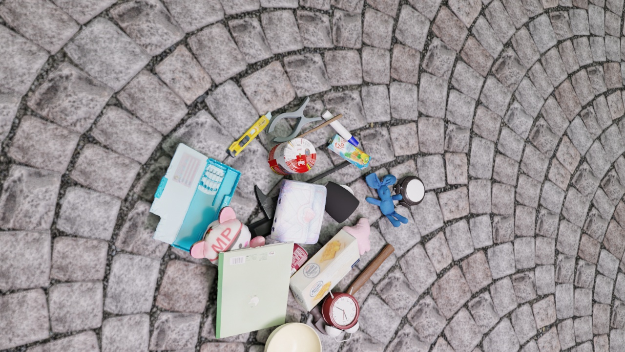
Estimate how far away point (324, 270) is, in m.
1.151
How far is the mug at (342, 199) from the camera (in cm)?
123.2
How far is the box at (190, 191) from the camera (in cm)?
106.1
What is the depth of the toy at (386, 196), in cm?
130.4
